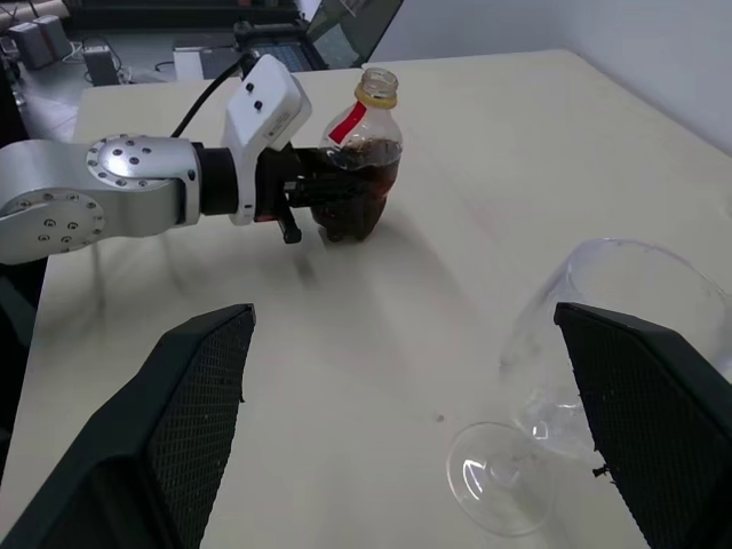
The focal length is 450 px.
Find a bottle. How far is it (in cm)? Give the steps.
Position in the image: (361, 142)
Edge pixels: (348, 236), (373, 68)
Apparent size = √((373 − 348)² + (236 − 68)²) = 170 px
Physical size ≈ 13.7 cm
Distance from the camera = focal length × physical size ÷ apparent size = 450 × 13.7 ÷ 170 = 36.3 cm
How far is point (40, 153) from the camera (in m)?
0.263
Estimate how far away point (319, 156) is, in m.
0.341
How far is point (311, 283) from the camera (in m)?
0.370
